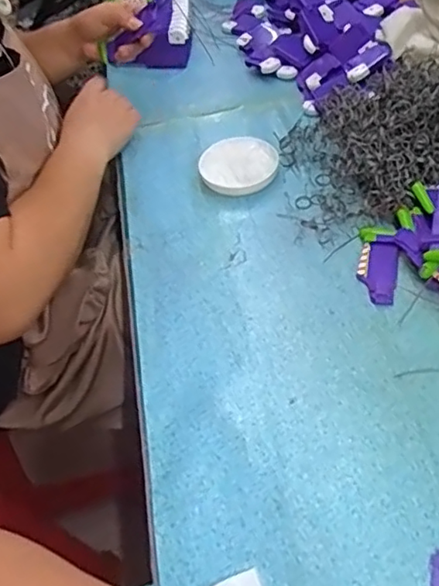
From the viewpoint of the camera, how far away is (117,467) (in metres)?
1.117

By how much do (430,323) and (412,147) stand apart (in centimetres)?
19.0

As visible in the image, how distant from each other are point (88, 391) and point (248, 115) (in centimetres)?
40.8

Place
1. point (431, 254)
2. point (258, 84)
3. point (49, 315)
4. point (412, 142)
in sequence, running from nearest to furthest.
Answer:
point (431, 254) < point (412, 142) < point (49, 315) < point (258, 84)

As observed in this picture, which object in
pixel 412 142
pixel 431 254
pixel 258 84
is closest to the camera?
pixel 431 254

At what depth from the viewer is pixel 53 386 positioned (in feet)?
2.407

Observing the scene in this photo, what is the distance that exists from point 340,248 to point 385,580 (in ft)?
0.977

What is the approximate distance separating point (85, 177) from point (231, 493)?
0.388 metres

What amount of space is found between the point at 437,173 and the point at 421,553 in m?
0.360

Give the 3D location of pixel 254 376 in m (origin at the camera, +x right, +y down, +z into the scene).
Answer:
(0.031, 0.070, 0.517)

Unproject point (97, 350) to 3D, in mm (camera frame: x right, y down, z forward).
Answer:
(-143, 66, 737)

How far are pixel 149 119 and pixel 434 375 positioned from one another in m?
0.506

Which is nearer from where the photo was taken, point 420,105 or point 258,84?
point 420,105

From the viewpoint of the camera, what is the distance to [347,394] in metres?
0.494

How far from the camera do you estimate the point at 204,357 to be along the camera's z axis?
0.540 metres

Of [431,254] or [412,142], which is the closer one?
[431,254]

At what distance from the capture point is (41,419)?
29.60 inches

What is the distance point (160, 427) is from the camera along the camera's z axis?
502mm

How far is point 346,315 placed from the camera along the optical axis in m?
0.543

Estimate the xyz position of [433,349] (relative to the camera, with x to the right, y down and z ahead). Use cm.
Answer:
(18.6, 4.9, 50.6)

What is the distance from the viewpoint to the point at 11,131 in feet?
2.296

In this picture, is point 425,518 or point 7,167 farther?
point 7,167

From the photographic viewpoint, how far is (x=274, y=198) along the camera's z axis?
2.129 feet
